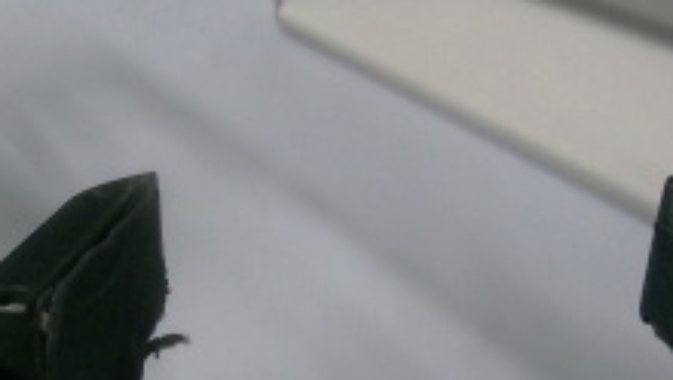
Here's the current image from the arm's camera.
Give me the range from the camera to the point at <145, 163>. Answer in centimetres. about 32.6 centimetres
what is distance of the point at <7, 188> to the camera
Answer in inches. about 13.1 inches
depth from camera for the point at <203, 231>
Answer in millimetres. about 291 millimetres
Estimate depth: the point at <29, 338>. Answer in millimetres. about 62 millimetres
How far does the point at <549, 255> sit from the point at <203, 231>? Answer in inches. about 5.7 inches
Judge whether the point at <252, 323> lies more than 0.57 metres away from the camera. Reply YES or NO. NO
